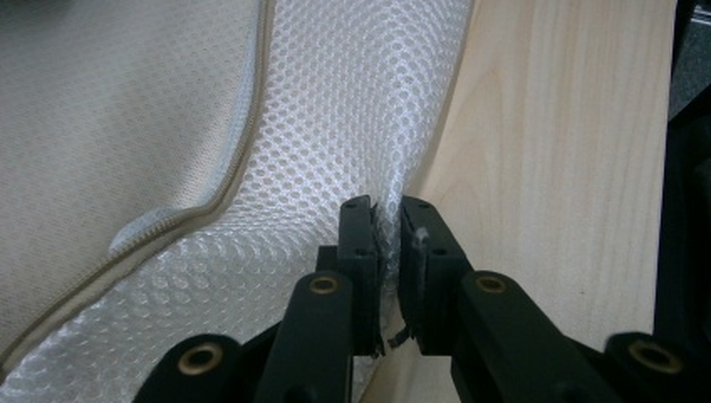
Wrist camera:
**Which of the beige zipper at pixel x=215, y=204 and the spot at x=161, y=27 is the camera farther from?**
The spot at x=161, y=27 is farther.

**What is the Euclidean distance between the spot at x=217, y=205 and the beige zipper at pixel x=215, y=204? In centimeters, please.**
roughly 0.1 cm

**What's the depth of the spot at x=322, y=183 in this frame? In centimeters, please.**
Its depth is about 10.6 cm.

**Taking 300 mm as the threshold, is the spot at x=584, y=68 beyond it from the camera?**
Nope

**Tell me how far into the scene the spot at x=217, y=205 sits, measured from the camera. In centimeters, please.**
It's about 10.5 cm away.

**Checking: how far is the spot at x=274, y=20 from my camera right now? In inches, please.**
5.2 in from the camera.

